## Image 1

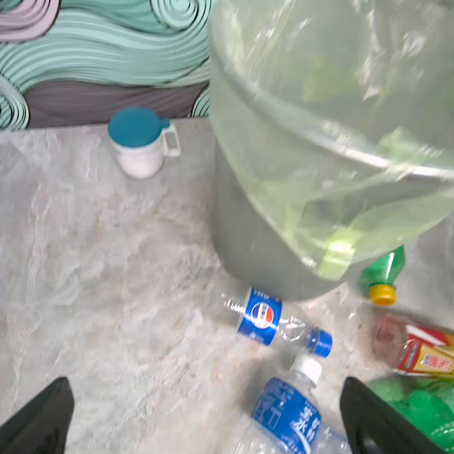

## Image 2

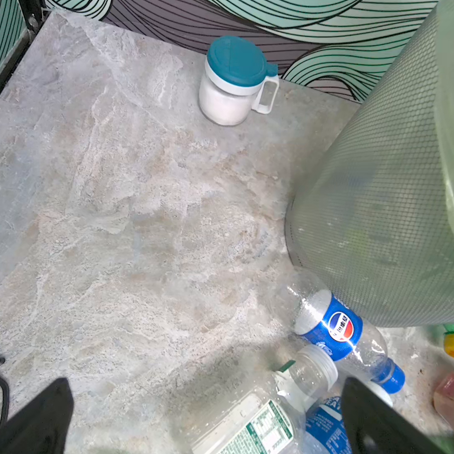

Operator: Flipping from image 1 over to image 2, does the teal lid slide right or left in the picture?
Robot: right
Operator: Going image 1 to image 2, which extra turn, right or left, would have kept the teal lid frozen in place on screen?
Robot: right
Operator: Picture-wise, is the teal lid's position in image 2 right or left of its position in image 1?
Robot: right
